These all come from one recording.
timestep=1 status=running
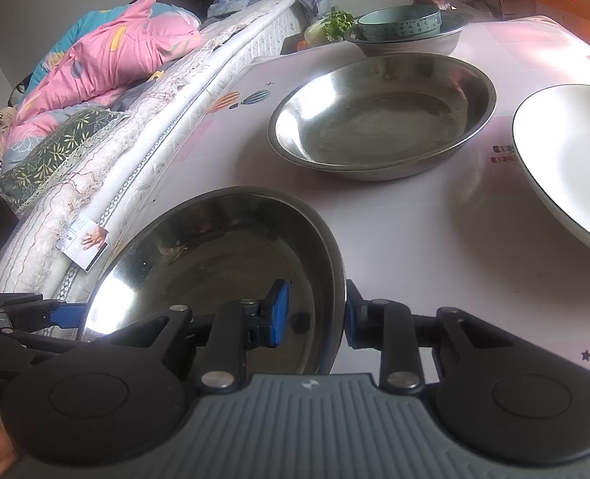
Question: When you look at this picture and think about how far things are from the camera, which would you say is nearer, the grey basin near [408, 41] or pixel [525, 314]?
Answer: pixel [525, 314]

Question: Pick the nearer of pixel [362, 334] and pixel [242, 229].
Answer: pixel [362, 334]

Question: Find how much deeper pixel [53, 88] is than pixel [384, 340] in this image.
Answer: 53.1 cm

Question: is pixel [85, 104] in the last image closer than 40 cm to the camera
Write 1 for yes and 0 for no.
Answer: 0

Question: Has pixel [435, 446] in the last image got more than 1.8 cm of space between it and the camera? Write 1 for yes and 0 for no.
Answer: 1

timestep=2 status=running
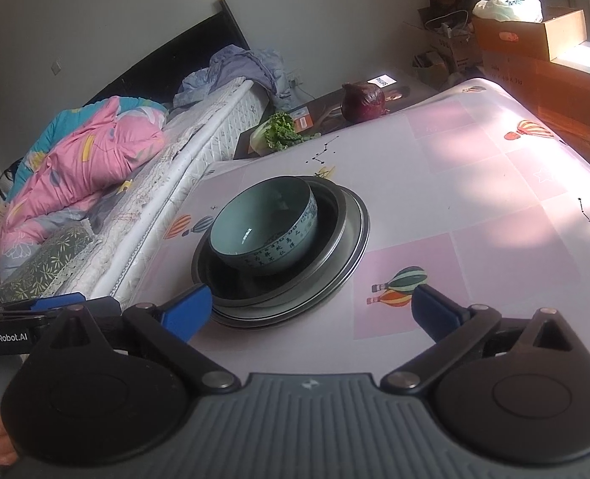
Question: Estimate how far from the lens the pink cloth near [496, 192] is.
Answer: 28.4 cm

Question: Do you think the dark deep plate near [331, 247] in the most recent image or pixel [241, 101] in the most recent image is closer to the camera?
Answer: the dark deep plate near [331, 247] in the most recent image

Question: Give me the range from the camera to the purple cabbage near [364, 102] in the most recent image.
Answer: 59.7 cm

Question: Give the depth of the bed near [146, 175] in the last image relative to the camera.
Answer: 72.7 cm

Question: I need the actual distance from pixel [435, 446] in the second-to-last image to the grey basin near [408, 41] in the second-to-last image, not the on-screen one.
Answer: 36.4 cm

